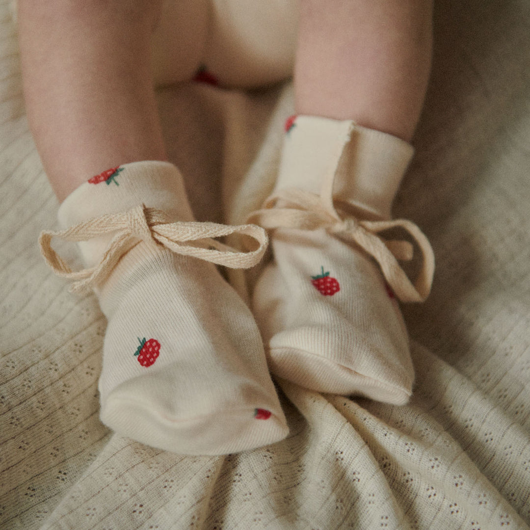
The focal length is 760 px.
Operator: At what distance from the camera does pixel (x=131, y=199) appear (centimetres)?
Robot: 25.3 centimetres
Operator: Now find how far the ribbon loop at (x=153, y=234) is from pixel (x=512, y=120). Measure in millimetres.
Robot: 177 millimetres
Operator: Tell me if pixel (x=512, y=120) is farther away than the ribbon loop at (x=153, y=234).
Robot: Yes
